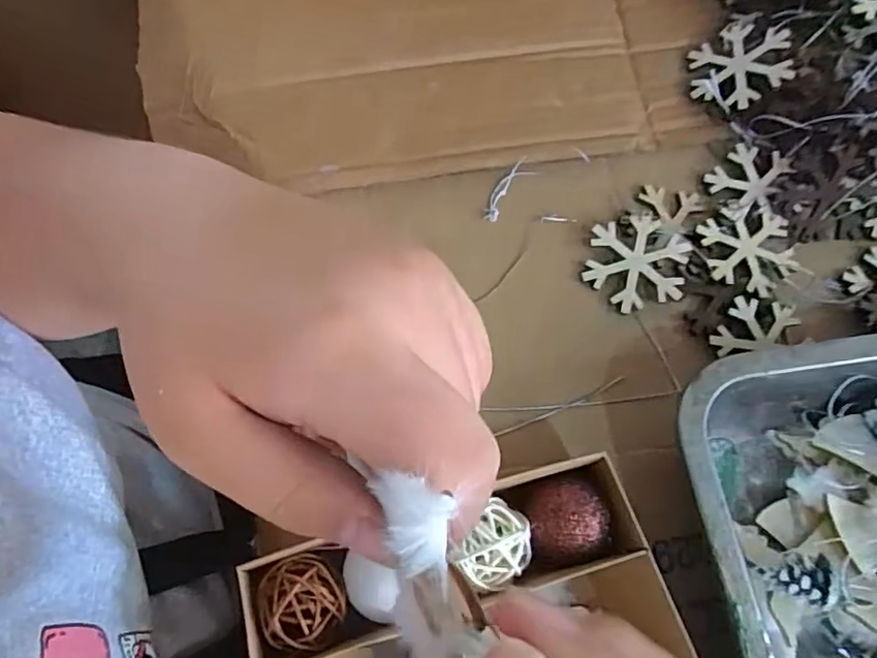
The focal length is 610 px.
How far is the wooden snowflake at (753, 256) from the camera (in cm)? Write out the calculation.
Endpoints: (702, 258), (795, 258)
True span: about 5.1 cm
Span in pixels = 795 - 702 = 93 px
Distance = focal length * true span / span in pixels = 610 * 5.1 / 93 = 33.5 cm
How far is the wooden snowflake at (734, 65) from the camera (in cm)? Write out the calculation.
Endpoints: (687, 68), (795, 69)
True span: about 6.3 cm
Span in pixels = sqrt((795 - 687)^2 + (69 - 68)^2) = 108 px
Distance = focal length * true span / span in pixels = 610 * 6.3 / 108 = 35.6 cm
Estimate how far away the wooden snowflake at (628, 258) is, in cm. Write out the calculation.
Endpoints: (583, 264), (686, 264)
True span: about 5.6 cm
Span in pixels = 686 - 583 = 103 px
Distance = focal length * true span / span in pixels = 610 * 5.6 / 103 = 33.2 cm
